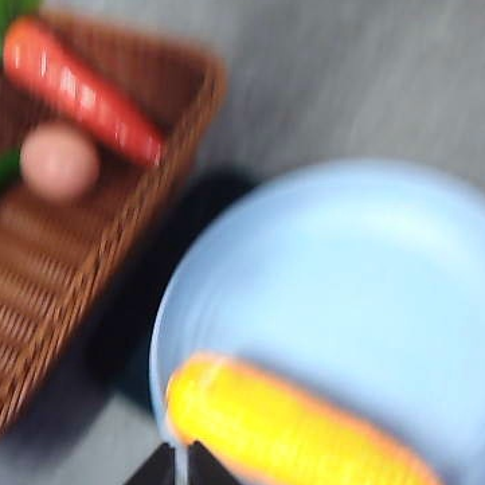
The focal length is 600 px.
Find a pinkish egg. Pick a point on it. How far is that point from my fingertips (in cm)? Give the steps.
Where the fingertips would meet: at (183, 459), depth ≈ 12.3 cm
Pinkish egg: at (58, 157), depth ≈ 39.4 cm
Forward = object depth - fingertip depth = 39.4 - 12.3 = 27.1 cm
Right of the fingertips ≈ -7.9 cm
Down from the fingertips ≈ -13.1 cm
Distance = √(forward² + right² + down²) = √(27.1² + (-7.9)² + (-13.1)²) = 31.1 cm
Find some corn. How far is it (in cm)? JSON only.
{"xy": [273, 433], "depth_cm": 28.1}
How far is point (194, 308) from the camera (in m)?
0.354
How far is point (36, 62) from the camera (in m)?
0.412
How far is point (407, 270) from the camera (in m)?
0.333
